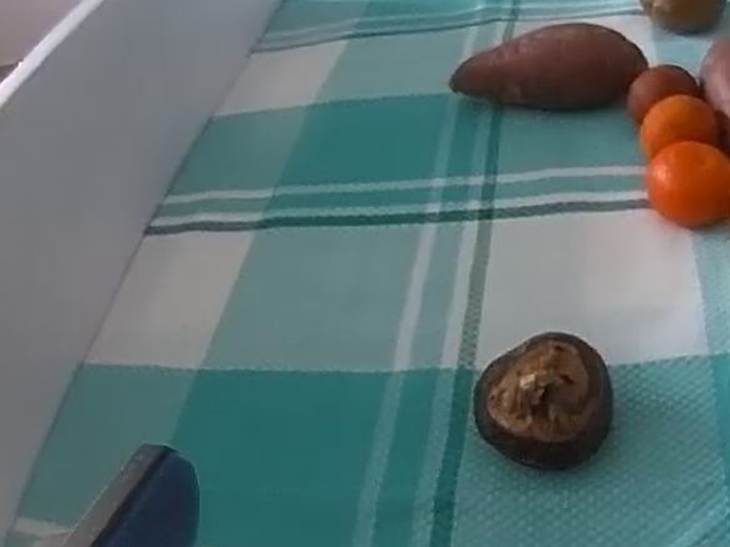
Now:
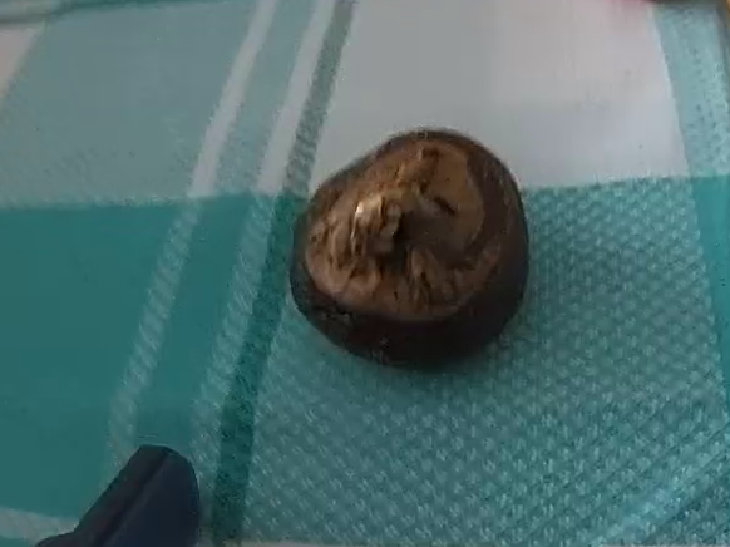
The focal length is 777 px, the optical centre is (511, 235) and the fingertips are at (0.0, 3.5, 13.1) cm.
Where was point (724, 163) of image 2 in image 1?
out of view
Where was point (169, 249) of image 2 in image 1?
[386, 402]
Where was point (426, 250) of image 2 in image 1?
[557, 404]
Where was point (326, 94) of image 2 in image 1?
[479, 303]
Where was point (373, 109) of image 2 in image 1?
[511, 314]
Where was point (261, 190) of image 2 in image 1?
[444, 366]
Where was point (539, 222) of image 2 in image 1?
[618, 386]
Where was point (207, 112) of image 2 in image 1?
[397, 312]
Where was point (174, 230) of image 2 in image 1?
[387, 391]
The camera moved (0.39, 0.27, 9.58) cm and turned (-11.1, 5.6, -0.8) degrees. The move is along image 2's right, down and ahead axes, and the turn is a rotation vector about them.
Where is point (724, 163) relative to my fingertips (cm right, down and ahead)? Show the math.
Same point in image 1: out of view, so can't triangulate
Estimated depth ≈ 14.6 cm
Right of the camera = (x - centre x) * depth / focal length = (724 - 511) * 14.6 / 777 = 4.0 cm
Down from the camera = (y - centre y) * depth / focal length = (163 - 235) * 14.6 / 777 = -1.4 cm
From the fingertips = (right, down, depth) - fingertips = (4.0, -1.4, 14.6) - (0.0, 3.5, 13.1) = (4.0, -4.9, 1.5) cm
Would closing now pinch that exact spot? no
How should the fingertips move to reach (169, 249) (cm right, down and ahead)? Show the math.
Same point in image 1: (386, 402)
Lens distortion: too large to triangulate
Estimated depth ≈ 14.1 cm
Right of the camera ≈ -6.6 cm
Down from the camera ≈ 0.3 cm
From the fingertips = (right, down, depth) - fingertips = (-6.6, 0.3, 14.1) - (0.0, 3.5, 13.1) = (-6.6, -3.2, 1.0) cm
Would closing now pinch that exact spot? no
